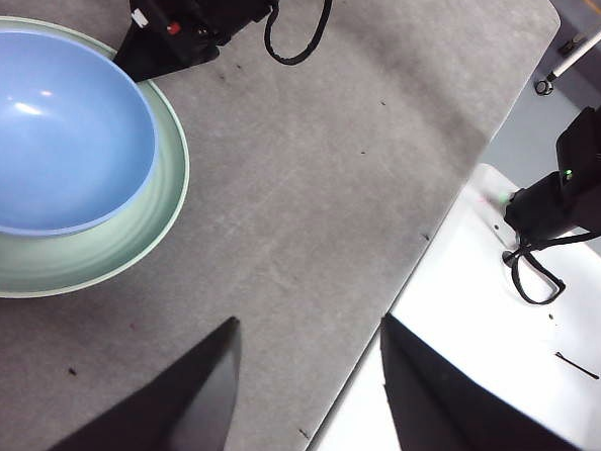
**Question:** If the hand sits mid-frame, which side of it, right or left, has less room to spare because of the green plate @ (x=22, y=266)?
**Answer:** left

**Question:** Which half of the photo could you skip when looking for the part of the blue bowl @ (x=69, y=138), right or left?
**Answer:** right

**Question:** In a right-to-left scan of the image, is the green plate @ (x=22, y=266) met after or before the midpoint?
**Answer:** after

